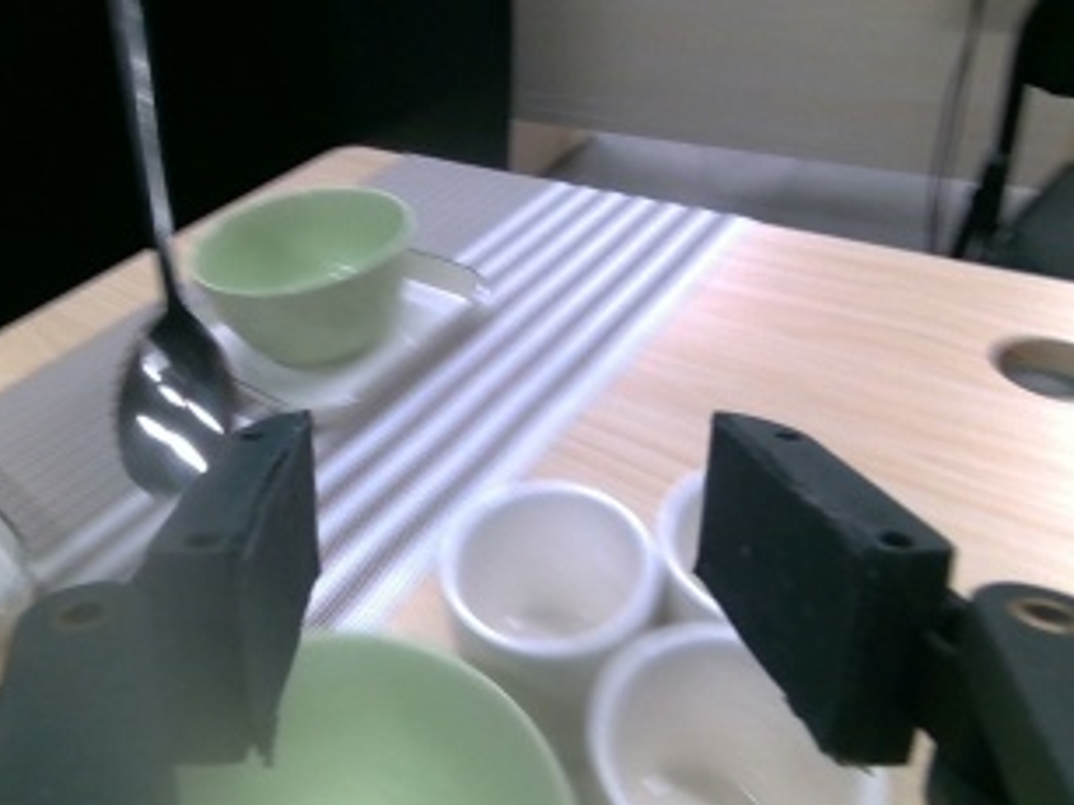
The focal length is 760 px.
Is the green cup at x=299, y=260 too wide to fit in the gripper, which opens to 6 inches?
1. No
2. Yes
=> 1
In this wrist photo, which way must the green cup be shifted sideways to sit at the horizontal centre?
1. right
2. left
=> 1
